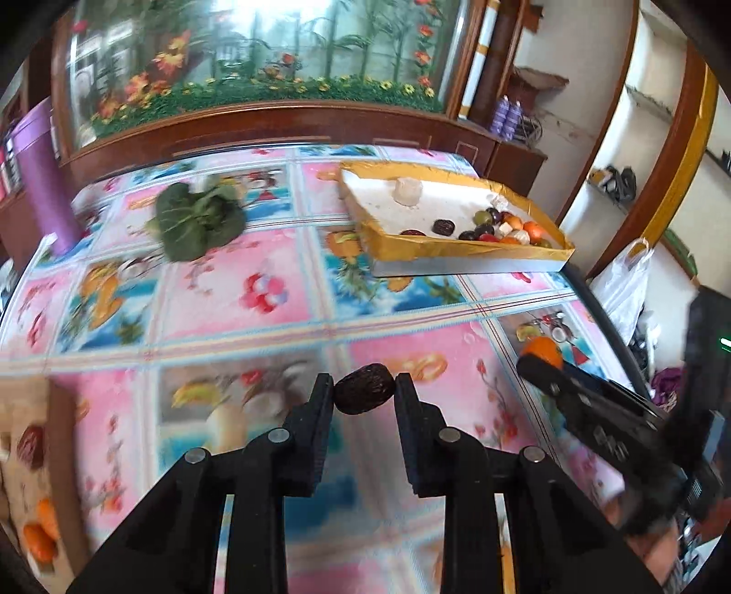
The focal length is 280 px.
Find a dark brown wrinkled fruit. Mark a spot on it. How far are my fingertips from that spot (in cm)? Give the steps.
Where the fingertips would meet: pixel (363, 380), depth ≈ 13.1 cm
Dark brown wrinkled fruit: pixel (366, 389), depth ≈ 11.2 cm
Forward = object depth - fingertip depth = 11.2 - 13.1 = -1.9 cm
Right of the fingertips ≈ 0.1 cm
Down from the fingertips ≈ -0.1 cm
Total distance = √(forward² + right² + down²) = √((-1.9)² + 0.1² + (-0.1)²) = 1.9 cm
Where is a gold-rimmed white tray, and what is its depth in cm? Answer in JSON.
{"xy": [457, 254], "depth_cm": 24.3}
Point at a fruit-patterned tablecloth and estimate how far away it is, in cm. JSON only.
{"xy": [274, 293], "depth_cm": 22.4}
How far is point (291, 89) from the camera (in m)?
0.832
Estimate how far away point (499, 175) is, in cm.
119.1
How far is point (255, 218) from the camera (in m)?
0.287
